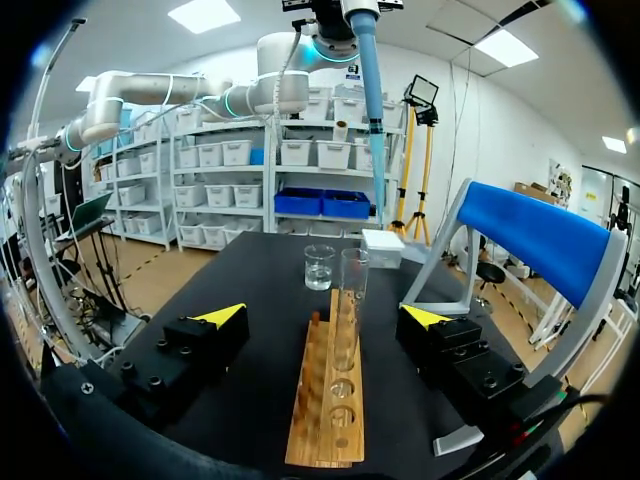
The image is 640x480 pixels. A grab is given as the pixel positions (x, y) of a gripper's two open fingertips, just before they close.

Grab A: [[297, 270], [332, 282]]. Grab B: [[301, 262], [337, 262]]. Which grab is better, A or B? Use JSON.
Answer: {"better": "B", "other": "misses"}

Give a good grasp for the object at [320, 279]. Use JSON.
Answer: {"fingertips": [[300, 261], [338, 263]]}

